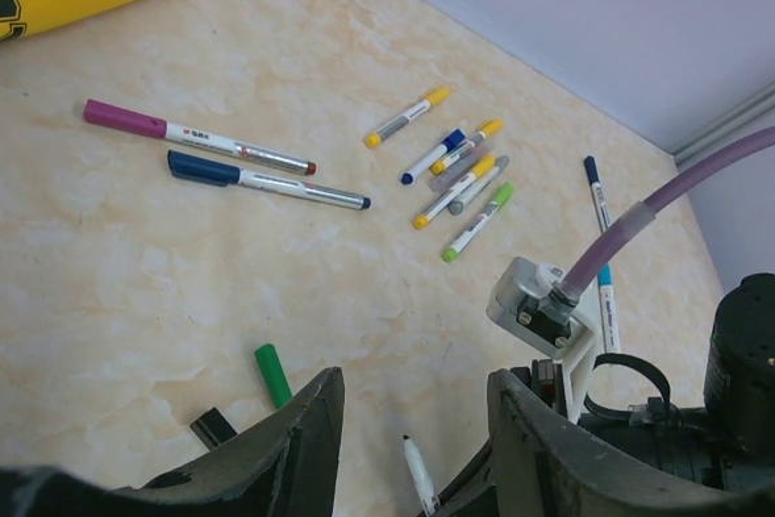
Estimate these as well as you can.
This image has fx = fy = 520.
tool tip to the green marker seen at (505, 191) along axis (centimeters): 33.7
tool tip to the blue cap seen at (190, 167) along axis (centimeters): 18.1
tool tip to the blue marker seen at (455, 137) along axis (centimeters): 35.7
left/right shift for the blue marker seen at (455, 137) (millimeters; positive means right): 34
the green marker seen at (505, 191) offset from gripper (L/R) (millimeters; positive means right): 85
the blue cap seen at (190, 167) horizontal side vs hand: left
